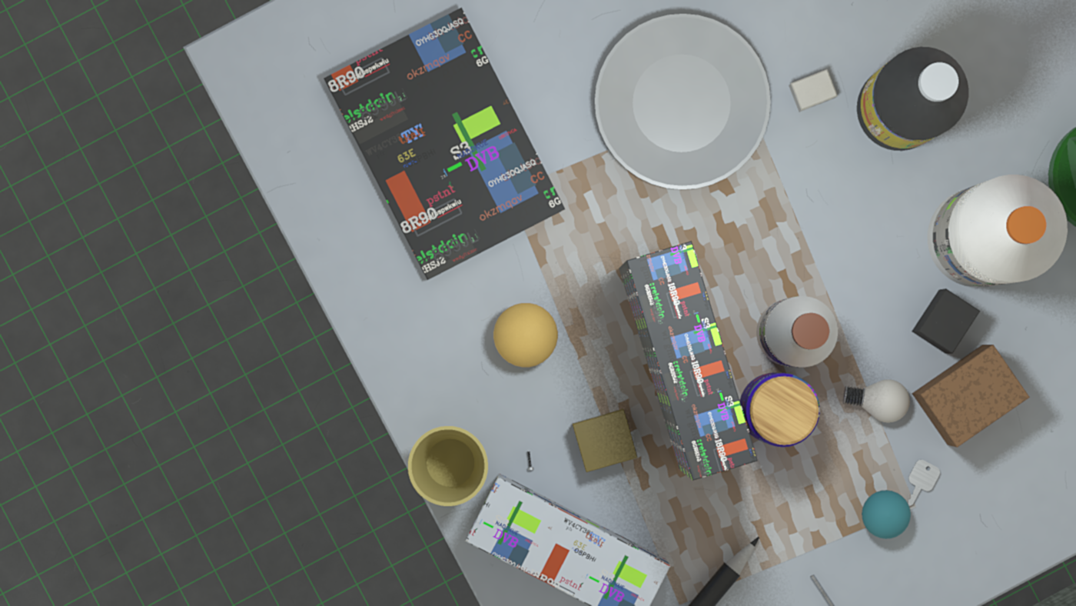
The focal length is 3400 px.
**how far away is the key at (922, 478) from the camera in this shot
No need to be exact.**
Approximately 301 centimeters.

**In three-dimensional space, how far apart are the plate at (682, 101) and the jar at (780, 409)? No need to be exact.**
About 31 centimeters apart.

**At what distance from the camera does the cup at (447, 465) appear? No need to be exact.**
Roughly 301 centimeters from the viewpoint.

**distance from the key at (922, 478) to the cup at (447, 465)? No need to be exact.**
About 42 centimeters, straight-line.

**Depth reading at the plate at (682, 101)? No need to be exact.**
I'd estimate 301 centimeters.

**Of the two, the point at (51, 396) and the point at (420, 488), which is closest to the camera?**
The nearer one is the point at (420, 488).

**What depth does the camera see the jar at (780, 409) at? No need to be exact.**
Close to 288 centimeters.

